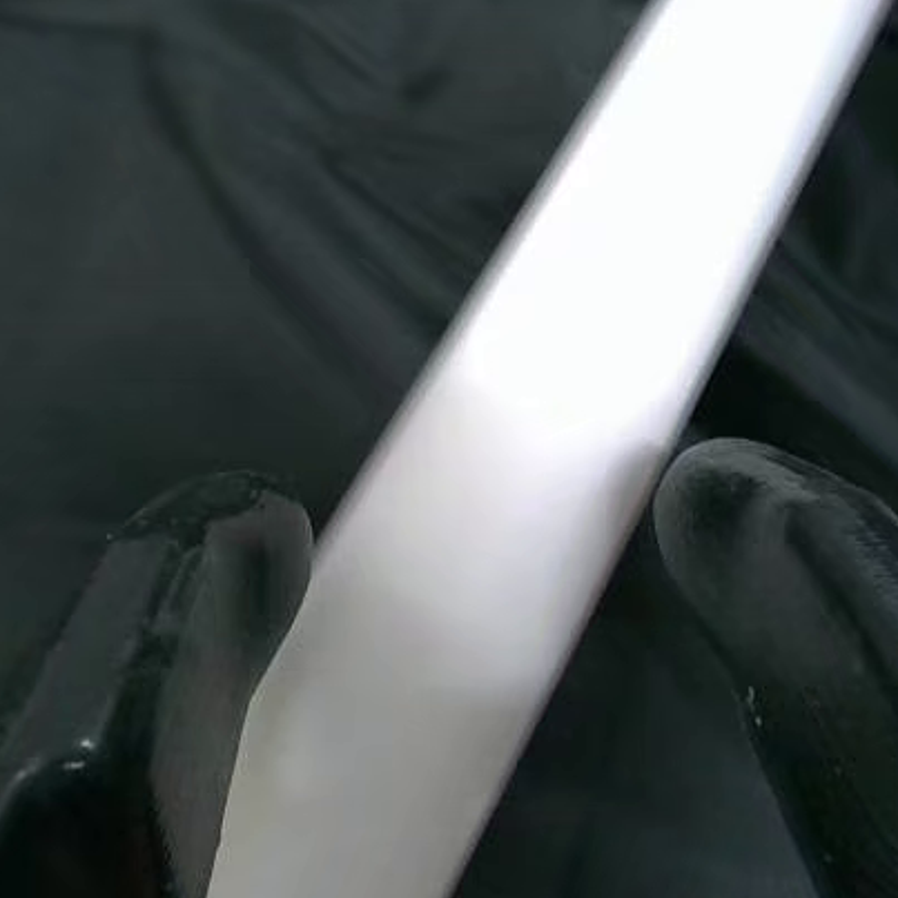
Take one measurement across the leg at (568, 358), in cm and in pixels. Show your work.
Physical size: about 3.3 cm
Edges: (463, 306), (685, 416)
Size in the image = sqrt((685 - 463)^2 + (416 - 306)^2) = 248 px
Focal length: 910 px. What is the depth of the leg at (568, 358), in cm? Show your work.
Depth = focal length * physical size / size in the image = 910 * 3.3 / 248 = 12.1 cm
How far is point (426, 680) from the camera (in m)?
0.103
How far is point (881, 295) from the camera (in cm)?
15.9
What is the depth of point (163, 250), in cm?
16.9
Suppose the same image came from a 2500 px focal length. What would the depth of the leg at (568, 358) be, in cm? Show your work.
Depth = focal length * physical size / size in the image = 2500 * 3.3 / 248 = 33.3 cm
